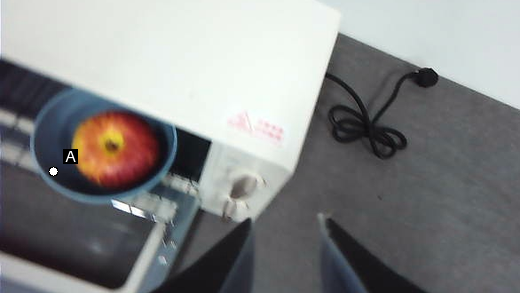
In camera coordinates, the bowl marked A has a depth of 35.0 cm.
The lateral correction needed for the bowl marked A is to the left.
